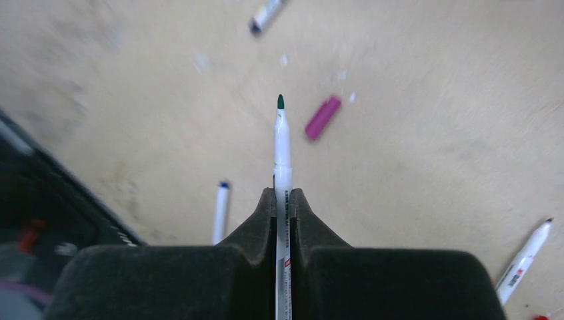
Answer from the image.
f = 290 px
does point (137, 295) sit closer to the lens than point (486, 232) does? yes
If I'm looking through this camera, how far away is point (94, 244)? Along the camera's viewing axis, point (94, 244) is 29.5 cm out.
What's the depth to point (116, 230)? Point (116, 230) appears at a camera distance of 29.5 cm.
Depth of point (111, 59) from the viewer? The camera's distance to point (111, 59) comes out to 31.2 cm.
